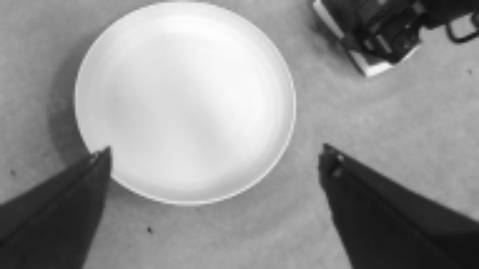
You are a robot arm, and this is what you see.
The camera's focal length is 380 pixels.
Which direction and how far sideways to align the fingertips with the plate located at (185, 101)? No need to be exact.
left 3 cm

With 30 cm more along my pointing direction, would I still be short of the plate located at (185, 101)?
no

